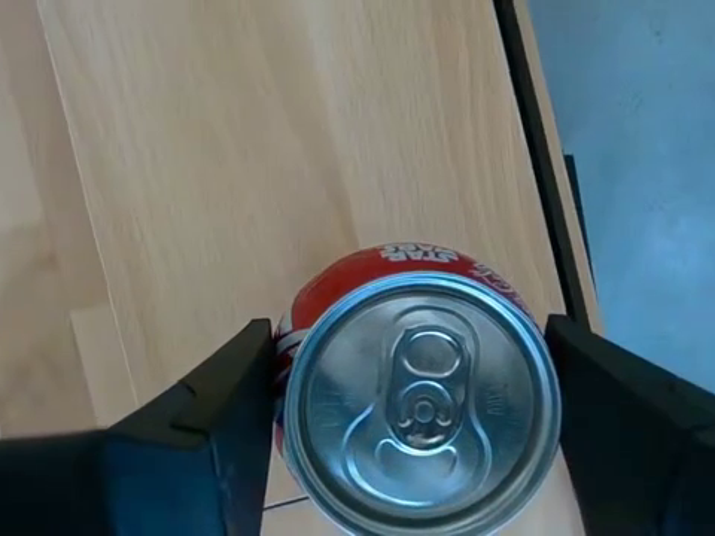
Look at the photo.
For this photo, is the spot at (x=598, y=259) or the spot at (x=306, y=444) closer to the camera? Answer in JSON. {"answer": "spot at (x=306, y=444)"}
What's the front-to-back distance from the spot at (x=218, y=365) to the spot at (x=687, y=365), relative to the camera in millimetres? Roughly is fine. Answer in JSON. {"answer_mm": 1066}
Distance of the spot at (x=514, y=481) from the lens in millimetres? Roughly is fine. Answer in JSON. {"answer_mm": 93}
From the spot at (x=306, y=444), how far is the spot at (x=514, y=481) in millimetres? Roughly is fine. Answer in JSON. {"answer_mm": 41}
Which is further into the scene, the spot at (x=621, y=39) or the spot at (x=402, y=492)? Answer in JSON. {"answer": "spot at (x=621, y=39)"}
